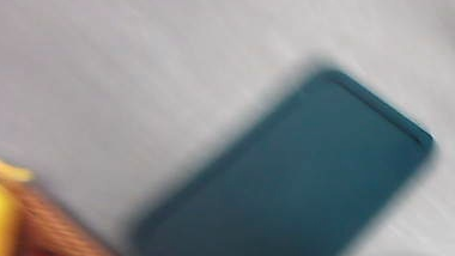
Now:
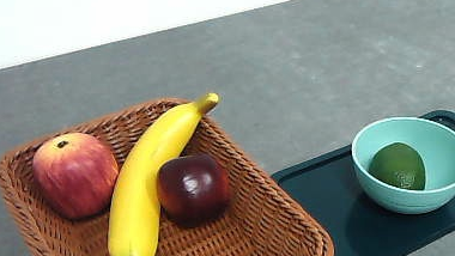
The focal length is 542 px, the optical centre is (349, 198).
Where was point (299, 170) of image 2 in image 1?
[161, 208]
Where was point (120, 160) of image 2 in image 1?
out of view
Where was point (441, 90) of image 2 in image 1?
[320, 32]
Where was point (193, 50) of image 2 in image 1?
[2, 37]
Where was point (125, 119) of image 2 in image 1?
out of view
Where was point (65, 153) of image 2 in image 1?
out of view
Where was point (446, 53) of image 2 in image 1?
out of view
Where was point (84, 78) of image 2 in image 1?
out of view
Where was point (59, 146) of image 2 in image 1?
out of view
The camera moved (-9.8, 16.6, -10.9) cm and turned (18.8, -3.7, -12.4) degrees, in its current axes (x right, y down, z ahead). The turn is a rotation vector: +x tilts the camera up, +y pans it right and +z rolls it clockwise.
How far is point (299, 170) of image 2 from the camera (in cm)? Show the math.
Same point in image 1: (161, 208)
Lens distortion: small
With the camera's turn undone = (161, 208) rotated by (-18.8, 3.7, 12.4) degrees = (174, 351)
Parallax in y = 351 − 170 = 181 px
Pixels from centre = 351 − 198 = 153 px
Depth = (focal length × move down − pixels from centre × move ahead) ÷ parallax = (542 × 16.6 − 153 × (-10.9)) ÷ 181 = (8997.2 − (-1667.7)) ÷ 181 = 10664.9 ÷ 181 = 58.9 cm
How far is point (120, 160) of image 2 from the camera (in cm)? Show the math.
Same point in image 1: out of view, so can't triangulate
Estimated depth ≈ 56.1 cm
